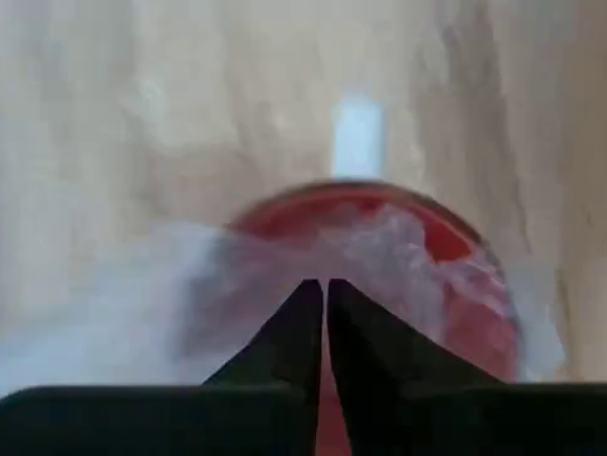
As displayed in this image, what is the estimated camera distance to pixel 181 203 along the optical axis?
19.9 cm

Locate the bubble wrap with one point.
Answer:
[393,247]

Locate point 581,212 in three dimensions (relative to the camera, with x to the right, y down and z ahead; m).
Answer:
(0.132, -0.008, 0.198)

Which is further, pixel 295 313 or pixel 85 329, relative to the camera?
pixel 85 329

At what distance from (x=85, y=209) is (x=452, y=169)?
0.179 m

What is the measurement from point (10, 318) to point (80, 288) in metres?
0.039

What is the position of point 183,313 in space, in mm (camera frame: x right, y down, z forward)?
(-58, 42, 198)

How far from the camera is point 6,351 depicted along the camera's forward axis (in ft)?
0.656

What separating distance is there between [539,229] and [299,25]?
15.1cm

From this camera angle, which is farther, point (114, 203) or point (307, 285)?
point (114, 203)

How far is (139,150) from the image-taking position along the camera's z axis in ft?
0.649

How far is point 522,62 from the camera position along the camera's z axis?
0.196 meters

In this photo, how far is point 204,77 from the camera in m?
0.197

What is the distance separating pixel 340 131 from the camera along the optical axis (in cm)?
19.8

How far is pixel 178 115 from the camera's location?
198 millimetres

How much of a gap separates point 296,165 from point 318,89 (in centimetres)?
3.8

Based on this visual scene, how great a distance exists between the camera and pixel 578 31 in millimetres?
195
